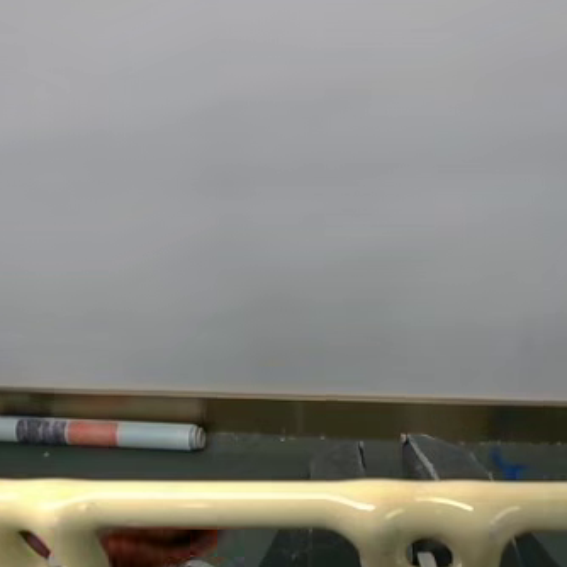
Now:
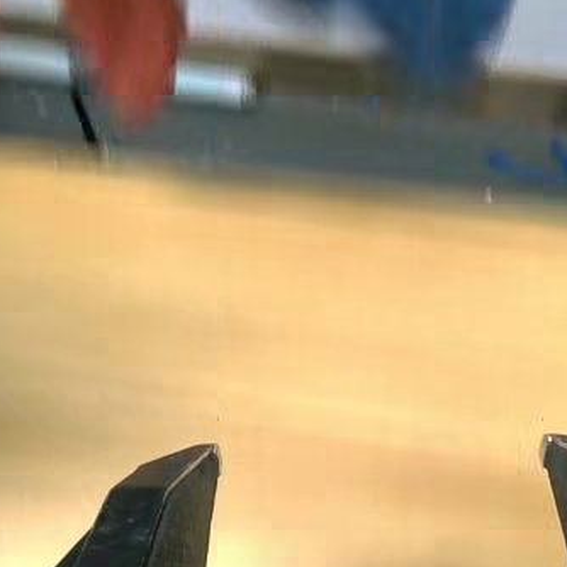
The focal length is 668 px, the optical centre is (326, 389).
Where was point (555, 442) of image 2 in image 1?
on the gripper
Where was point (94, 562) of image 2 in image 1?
on the gripper
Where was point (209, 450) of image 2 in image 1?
on the gripper
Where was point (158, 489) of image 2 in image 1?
on the gripper
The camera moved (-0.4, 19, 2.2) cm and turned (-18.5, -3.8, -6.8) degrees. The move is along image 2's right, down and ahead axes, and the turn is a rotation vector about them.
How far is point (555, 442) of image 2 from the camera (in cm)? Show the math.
Match in image 1: it moves with the camera, so can't triangulate
Depth ≈ 10.1 cm
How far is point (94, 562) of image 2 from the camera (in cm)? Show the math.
Match in image 1: it moves with the camera, so can't triangulate
Depth ≈ 6.7 cm
